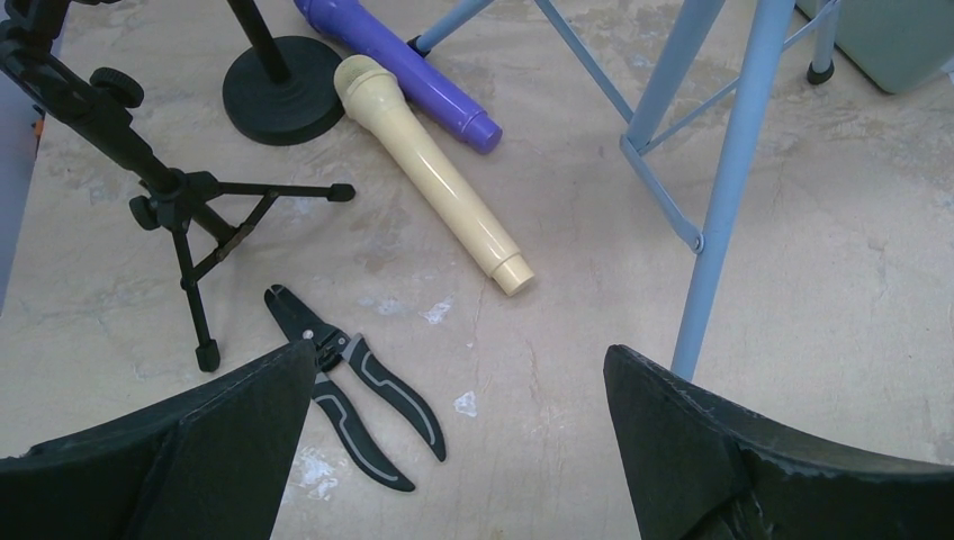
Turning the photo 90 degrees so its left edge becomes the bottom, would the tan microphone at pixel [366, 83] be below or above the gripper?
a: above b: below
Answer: b
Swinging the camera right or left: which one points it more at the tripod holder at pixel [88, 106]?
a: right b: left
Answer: b
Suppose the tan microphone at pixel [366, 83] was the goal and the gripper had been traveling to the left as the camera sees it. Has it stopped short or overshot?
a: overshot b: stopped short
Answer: b
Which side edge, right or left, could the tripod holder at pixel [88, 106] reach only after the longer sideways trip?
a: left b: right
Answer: b
